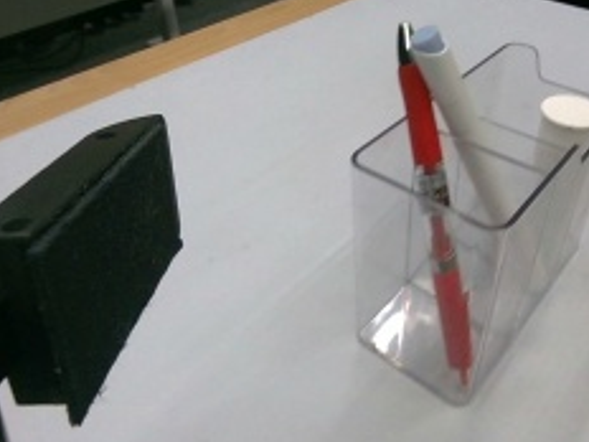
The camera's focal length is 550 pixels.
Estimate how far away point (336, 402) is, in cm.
23.3
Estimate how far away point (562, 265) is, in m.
0.28
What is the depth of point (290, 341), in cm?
25.8
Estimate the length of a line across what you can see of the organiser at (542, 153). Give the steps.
Physical size ≈ 15.5 cm
Opposite edges: (366, 347), (548, 81)
Apparent size = √((548 − 366)² + (347 − 81)²) = 322 px
